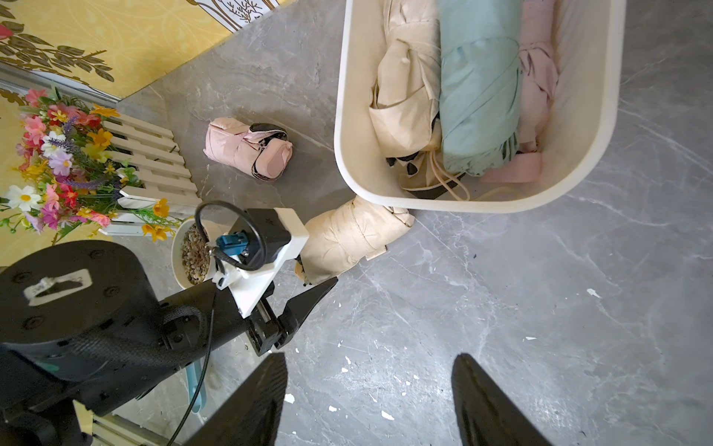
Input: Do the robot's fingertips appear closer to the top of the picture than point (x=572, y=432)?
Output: yes
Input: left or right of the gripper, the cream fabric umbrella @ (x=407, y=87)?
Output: right
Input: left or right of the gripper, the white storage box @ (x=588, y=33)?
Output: right
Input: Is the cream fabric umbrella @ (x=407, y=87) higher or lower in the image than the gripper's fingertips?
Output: higher
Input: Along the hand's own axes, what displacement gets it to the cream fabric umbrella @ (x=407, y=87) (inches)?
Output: right: 1.3 in / up: 3.5 in / forward: 6.5 in
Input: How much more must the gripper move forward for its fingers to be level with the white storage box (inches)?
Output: 5.0 in
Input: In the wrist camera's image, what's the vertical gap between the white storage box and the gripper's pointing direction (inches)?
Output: up: 4.6 in
